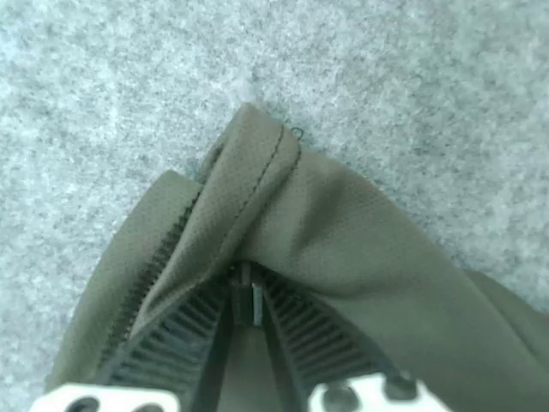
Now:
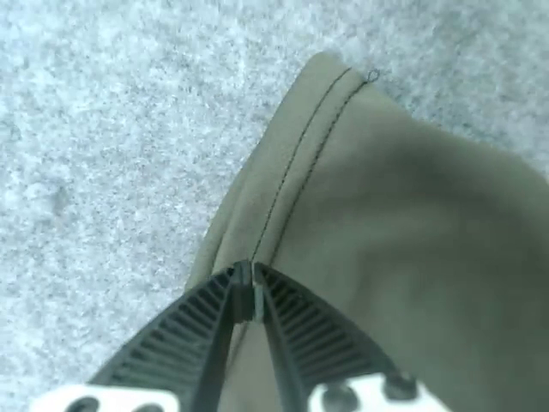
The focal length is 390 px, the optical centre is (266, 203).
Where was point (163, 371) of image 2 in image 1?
on the gripper
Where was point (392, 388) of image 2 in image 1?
on the gripper
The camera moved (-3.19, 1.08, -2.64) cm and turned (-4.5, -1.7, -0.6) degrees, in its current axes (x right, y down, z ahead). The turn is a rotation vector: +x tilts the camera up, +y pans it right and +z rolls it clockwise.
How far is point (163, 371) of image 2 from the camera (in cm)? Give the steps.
Match in image 1: it moves with the camera, so can't triangulate
Estimated depth: about 8.4 cm
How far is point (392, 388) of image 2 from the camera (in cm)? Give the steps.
Match in image 1: it moves with the camera, so can't triangulate
Estimated depth: about 7.5 cm
